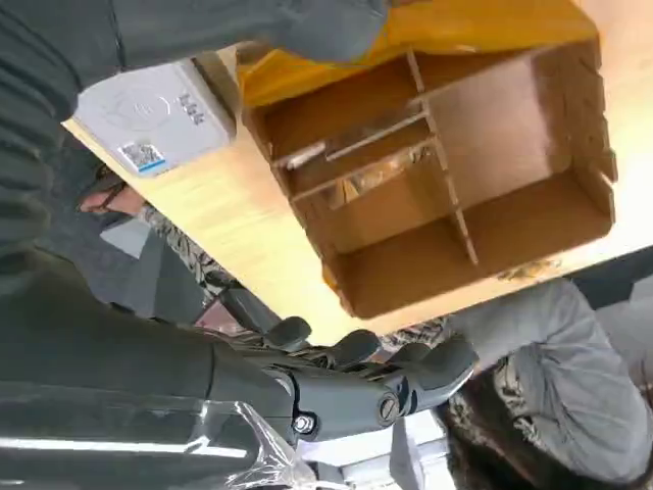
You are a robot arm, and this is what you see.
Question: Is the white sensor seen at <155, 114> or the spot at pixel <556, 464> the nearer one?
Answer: the white sensor seen at <155, 114>

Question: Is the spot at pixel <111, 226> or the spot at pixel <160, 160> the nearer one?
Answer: the spot at pixel <160, 160>

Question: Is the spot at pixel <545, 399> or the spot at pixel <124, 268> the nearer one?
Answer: the spot at pixel <545, 399>

